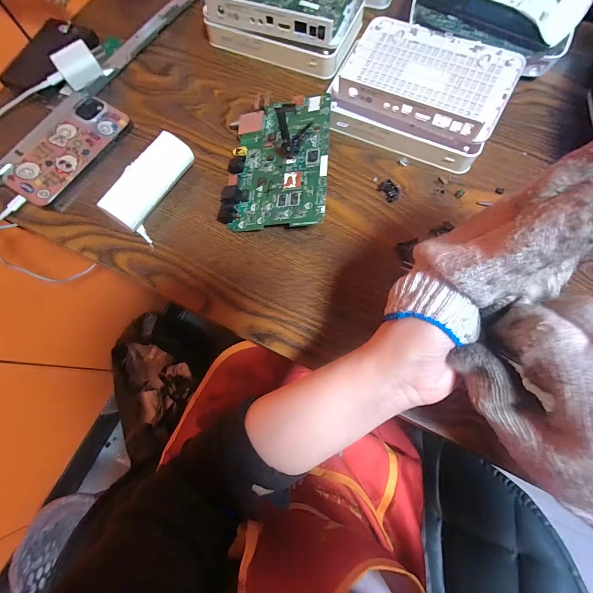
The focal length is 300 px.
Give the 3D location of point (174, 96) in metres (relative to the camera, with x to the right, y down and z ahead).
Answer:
(-0.149, -0.245, 0.364)

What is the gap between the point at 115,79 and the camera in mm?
371

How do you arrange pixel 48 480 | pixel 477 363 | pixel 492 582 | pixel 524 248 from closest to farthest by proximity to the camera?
pixel 524 248 < pixel 477 363 < pixel 492 582 < pixel 48 480

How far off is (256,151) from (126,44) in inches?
9.28

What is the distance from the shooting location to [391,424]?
43.4 cm

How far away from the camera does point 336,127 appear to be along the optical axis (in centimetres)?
33.9

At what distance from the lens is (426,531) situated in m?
0.486

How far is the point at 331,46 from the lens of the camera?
350mm

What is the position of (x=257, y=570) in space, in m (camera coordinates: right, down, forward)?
(-0.028, 0.199, 0.216)

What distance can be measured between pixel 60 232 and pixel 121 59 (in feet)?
0.776

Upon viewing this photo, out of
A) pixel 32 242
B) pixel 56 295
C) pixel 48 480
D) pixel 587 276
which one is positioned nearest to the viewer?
pixel 587 276

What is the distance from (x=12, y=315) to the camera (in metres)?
0.551

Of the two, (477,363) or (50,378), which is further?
(50,378)

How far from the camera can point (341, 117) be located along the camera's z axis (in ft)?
1.093

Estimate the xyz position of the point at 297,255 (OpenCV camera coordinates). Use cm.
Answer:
(0.1, -4.2, 30.6)

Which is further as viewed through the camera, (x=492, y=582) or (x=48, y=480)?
(x=48, y=480)

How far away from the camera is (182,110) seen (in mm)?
358

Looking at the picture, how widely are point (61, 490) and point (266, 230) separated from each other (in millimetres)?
1053

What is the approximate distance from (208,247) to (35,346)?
0.588 metres

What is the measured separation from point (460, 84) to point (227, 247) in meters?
0.308

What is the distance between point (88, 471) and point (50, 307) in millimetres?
585

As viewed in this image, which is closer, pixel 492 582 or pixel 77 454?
pixel 492 582

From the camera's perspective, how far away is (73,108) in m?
0.348
